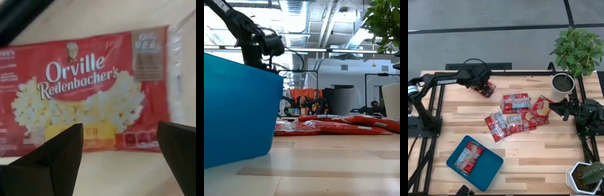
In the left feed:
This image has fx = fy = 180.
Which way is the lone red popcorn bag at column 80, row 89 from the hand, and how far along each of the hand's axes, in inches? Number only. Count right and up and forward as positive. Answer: (-1.3, +0.2, +2.8)
